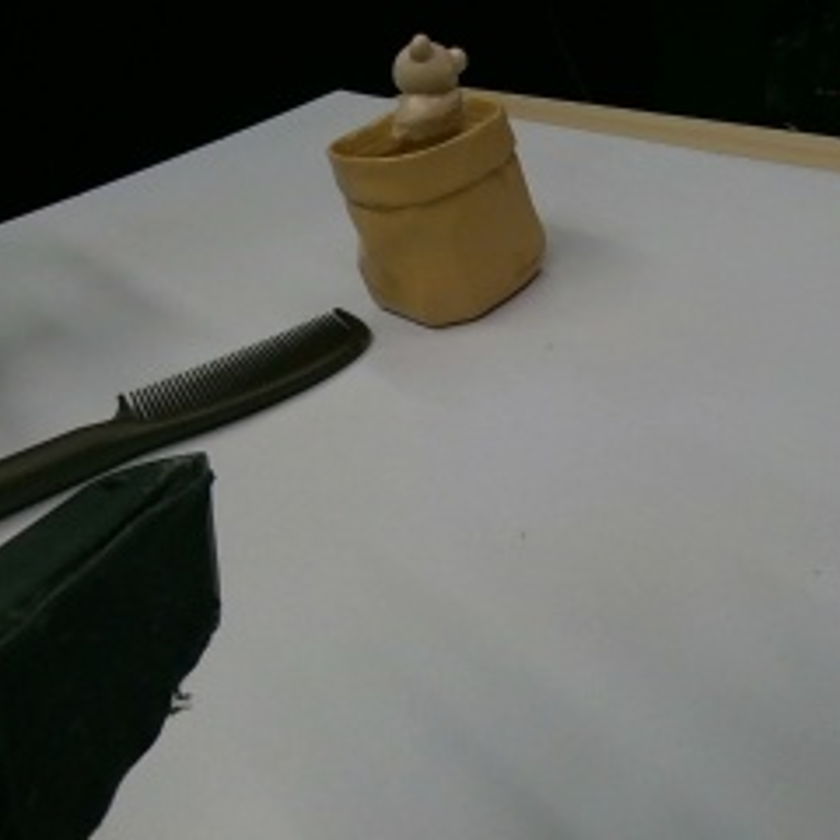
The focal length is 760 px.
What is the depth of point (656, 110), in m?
1.473
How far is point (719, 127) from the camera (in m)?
0.525
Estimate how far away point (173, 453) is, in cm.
29.4
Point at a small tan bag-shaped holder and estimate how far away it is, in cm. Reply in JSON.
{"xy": [442, 211], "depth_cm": 30.1}
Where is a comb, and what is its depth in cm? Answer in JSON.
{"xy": [260, 376], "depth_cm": 31.6}
